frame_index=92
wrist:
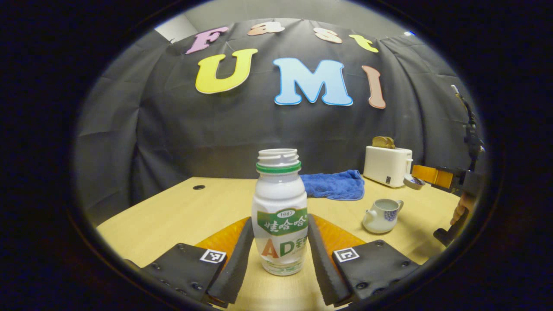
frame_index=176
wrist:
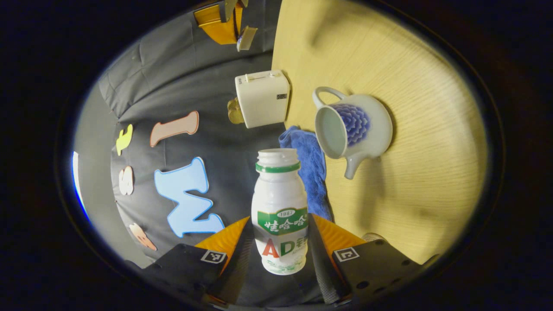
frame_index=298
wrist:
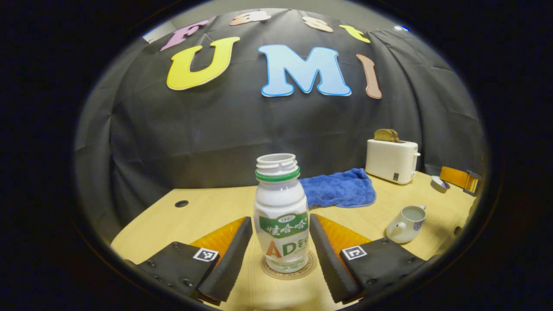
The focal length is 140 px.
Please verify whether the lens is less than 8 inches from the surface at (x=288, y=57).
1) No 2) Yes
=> 1
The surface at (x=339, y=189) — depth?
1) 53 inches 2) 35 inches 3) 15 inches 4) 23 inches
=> 3
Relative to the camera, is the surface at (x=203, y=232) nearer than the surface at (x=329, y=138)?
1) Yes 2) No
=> 1
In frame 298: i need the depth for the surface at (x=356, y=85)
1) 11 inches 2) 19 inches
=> 2
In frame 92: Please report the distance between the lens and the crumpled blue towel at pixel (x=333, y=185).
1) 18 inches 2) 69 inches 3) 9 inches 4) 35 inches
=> 1
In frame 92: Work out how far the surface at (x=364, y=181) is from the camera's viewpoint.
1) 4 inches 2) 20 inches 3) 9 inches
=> 2
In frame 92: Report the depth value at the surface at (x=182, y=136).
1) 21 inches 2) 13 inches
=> 1
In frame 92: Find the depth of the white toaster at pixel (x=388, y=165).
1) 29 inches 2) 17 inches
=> 2
